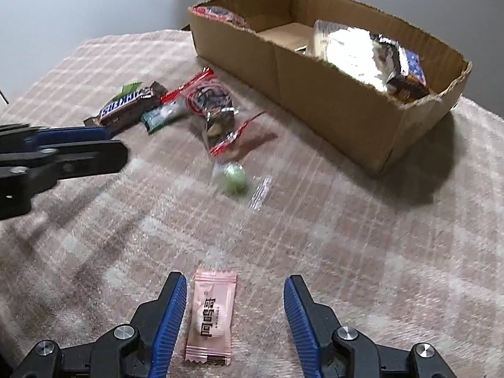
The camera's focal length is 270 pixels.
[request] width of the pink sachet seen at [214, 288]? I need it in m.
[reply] Approx. 0.020 metres
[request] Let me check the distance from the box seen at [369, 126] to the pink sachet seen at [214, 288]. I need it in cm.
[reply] Approx. 12.9 centimetres
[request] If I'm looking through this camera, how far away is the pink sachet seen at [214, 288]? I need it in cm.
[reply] Approx. 14.0 centimetres
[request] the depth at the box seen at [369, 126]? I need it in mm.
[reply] Approx. 143 millimetres
